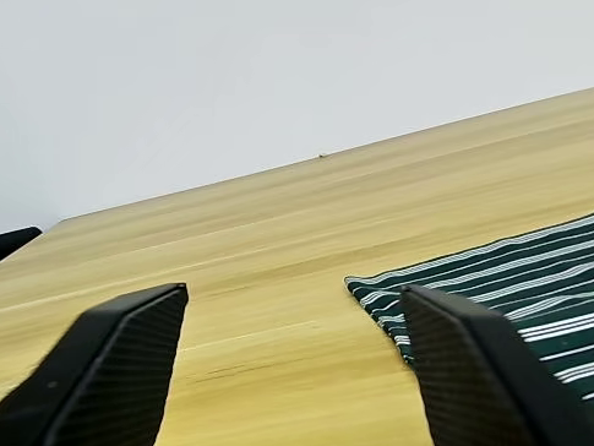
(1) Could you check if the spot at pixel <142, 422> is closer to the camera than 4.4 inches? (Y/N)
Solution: Y
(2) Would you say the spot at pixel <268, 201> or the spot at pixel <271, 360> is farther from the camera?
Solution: The spot at pixel <268, 201>.
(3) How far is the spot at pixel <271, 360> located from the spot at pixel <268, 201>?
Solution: Roughly 15.4 inches in a straight line.
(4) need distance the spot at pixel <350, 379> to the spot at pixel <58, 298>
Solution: roughly 16.6 inches
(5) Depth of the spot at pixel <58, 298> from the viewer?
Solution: 18.9 inches, roughly.
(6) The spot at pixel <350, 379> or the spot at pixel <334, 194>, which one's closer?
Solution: That would be the spot at pixel <350, 379>.
